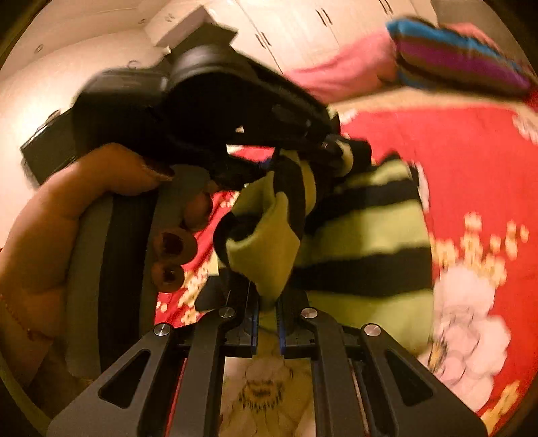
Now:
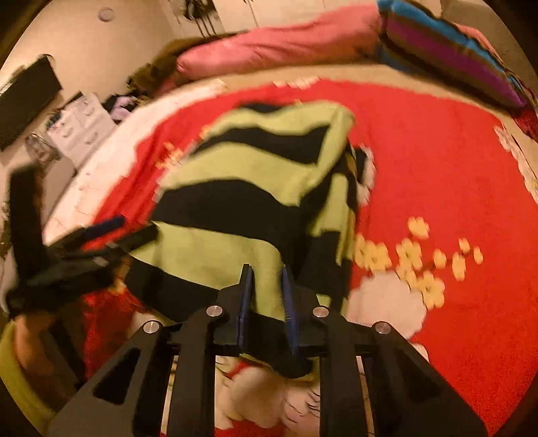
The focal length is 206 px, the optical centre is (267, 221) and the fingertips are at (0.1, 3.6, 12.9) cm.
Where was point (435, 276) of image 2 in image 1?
[494, 258]
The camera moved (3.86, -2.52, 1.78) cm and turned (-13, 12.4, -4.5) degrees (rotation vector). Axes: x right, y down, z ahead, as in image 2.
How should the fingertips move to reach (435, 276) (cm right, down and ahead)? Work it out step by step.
Same point in image 1: (494, 258)
Lens distortion: too large to triangulate
Depth ≈ 12.5 cm
Right of the camera ≈ 14.1 cm
Down from the camera ≈ 4.6 cm
Offset = (right, down, depth) − fingertips = (14.1, 4.6, 12.5) − (0.1, 3.6, 12.9) = (14.0, 1.0, -0.4) cm
Would the fingertips close on that exact spot? no
